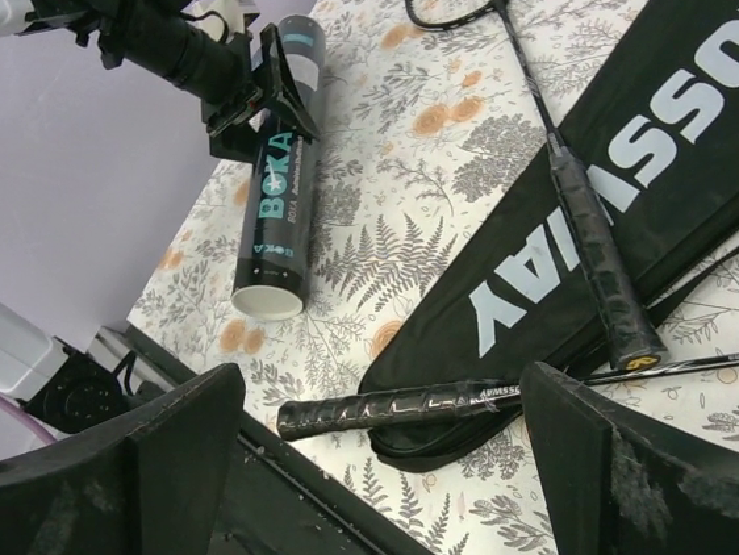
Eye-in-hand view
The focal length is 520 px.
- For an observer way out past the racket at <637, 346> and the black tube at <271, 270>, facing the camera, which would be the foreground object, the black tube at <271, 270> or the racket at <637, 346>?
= the black tube
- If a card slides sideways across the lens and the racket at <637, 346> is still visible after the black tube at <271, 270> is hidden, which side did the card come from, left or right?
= left
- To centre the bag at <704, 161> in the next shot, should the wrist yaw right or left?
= right
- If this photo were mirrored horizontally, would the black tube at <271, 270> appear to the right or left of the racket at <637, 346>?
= right
